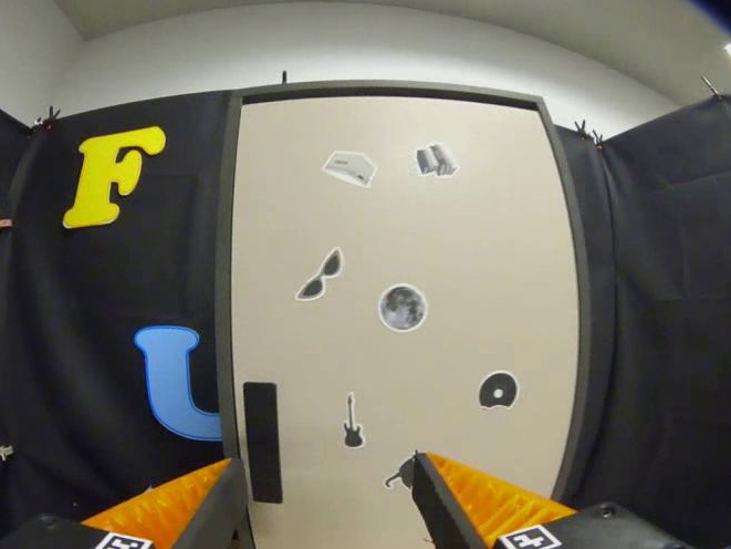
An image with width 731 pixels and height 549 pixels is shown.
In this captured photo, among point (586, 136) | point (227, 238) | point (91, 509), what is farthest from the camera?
point (586, 136)

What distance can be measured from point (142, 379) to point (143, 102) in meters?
0.925

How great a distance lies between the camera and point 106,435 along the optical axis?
2.083 ft

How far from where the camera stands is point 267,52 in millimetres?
950

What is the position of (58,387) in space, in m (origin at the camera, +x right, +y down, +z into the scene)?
(-0.773, 0.312, 0.628)

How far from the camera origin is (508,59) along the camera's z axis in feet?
3.373

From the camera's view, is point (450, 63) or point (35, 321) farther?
point (450, 63)

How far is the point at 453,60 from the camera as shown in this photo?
99.9 cm

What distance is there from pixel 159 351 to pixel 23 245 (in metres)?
0.586

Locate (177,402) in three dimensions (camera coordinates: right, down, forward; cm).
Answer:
(-42.9, 33.2, 70.3)

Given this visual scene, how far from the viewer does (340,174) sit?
341mm

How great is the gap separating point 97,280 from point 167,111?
1.923ft

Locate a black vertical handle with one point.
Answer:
(262, 442)

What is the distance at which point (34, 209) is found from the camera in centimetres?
73.3

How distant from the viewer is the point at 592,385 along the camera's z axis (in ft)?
2.604

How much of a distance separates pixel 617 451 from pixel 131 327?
1.289 m

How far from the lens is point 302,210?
0.332 metres

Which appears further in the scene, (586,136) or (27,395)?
(586,136)
